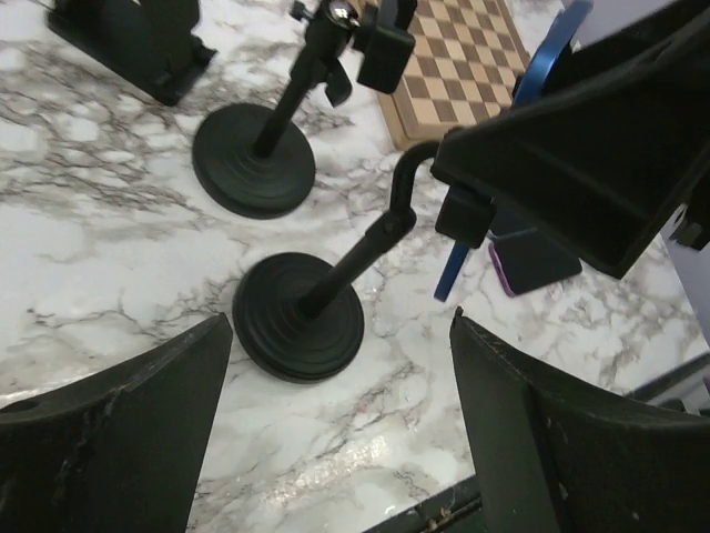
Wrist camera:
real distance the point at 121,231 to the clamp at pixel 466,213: 11 in.
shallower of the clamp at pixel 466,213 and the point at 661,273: The clamp at pixel 466,213.
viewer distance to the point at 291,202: 16 in.
